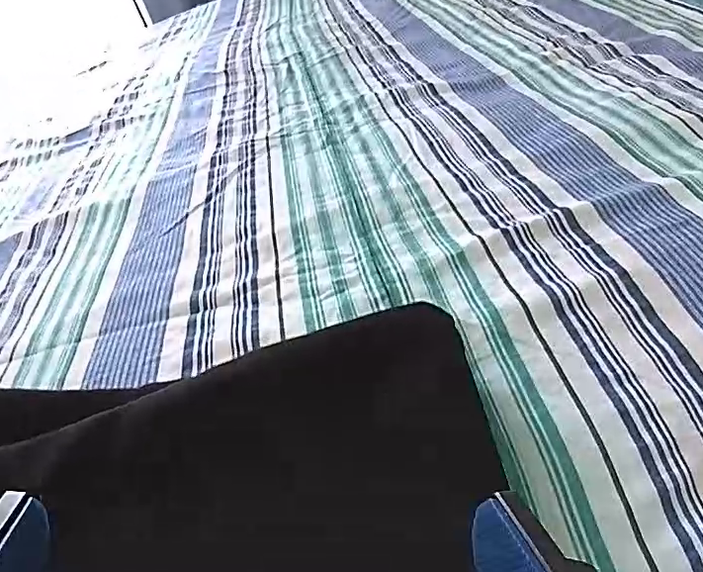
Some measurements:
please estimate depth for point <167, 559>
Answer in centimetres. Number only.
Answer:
20.8
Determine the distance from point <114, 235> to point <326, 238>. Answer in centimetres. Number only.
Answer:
21.8
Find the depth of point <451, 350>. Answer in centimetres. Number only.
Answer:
25.3
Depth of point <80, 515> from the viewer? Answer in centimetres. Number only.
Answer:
23.3
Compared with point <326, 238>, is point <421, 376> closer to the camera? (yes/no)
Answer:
Yes.
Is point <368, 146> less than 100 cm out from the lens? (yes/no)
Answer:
Yes.
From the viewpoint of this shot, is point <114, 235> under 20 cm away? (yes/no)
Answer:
No.
